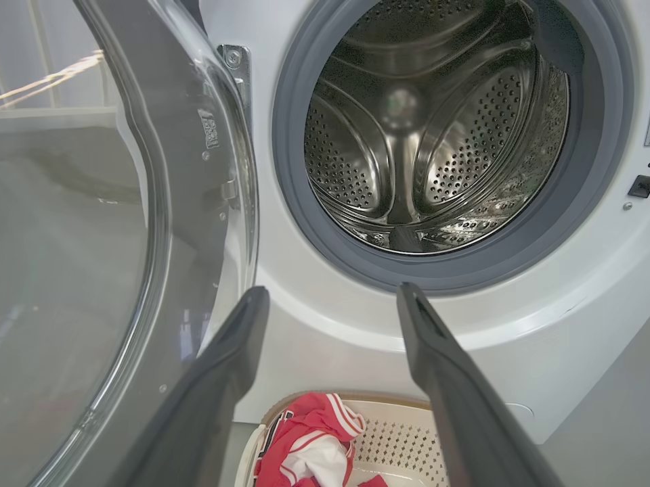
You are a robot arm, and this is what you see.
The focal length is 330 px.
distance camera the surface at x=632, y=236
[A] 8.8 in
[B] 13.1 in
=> B
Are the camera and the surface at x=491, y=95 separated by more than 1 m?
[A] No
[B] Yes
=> A
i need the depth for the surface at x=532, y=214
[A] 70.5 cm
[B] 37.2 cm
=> B
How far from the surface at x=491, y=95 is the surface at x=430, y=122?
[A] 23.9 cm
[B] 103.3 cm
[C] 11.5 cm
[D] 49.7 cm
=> C
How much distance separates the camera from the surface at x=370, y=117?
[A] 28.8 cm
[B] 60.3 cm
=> B
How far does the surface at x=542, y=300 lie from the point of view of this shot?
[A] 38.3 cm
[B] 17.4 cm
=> A
